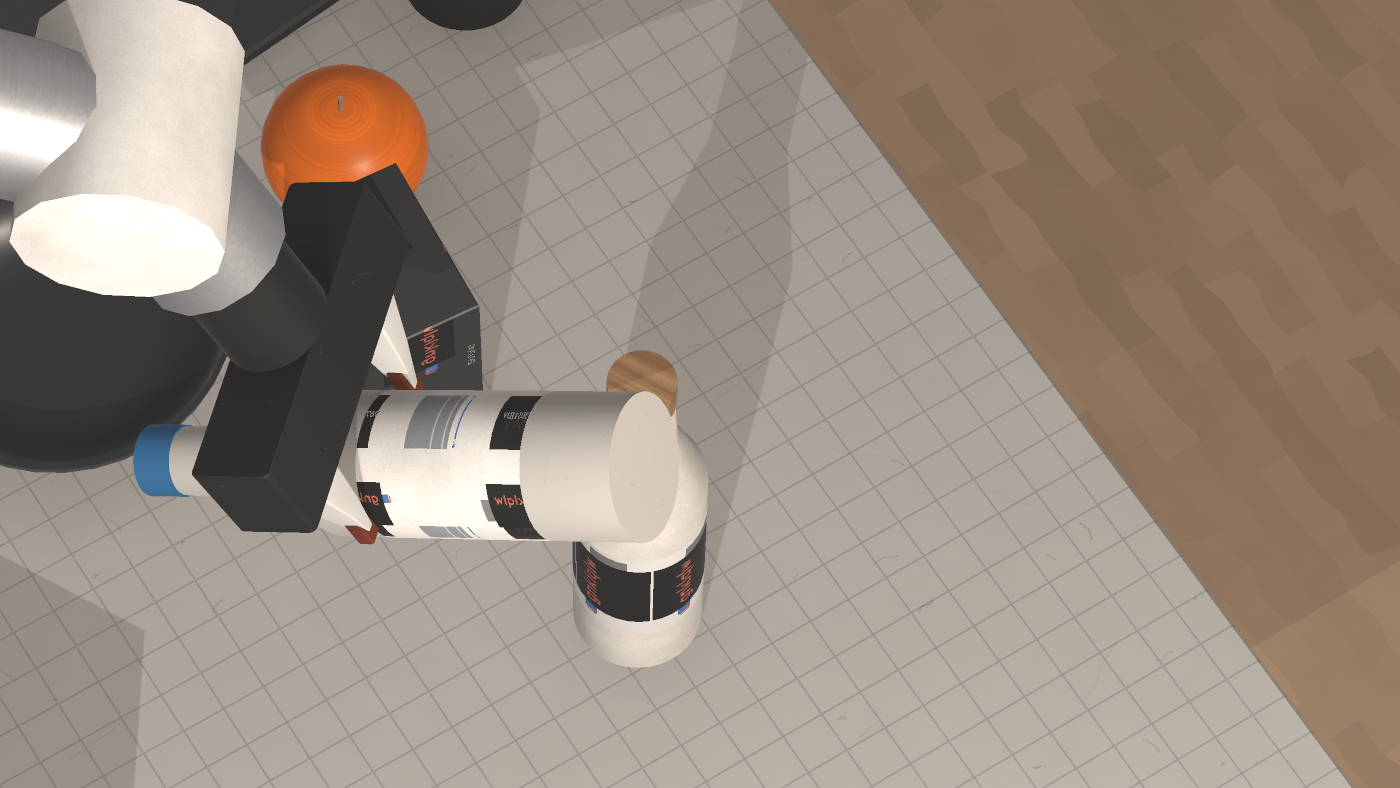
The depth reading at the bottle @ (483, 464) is 2.00 m.
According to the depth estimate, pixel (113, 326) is 2.40 m from the camera.
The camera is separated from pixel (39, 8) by 2.47 m.
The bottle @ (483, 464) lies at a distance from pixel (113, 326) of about 0.45 m.
